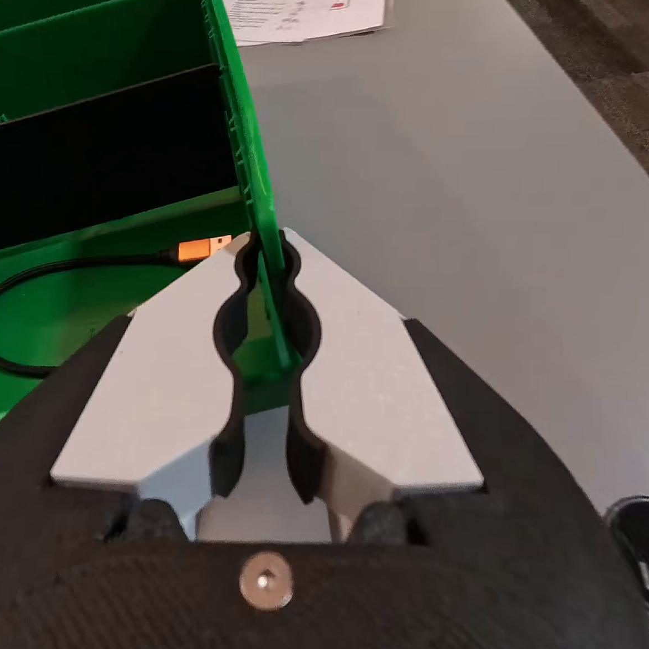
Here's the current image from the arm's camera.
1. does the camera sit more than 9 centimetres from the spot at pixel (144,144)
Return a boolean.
true
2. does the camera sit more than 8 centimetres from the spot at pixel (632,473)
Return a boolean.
true
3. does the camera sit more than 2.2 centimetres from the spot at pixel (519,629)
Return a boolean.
true
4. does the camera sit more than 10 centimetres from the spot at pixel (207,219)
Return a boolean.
true
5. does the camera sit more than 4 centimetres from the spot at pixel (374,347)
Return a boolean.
true
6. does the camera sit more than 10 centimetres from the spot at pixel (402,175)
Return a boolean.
true
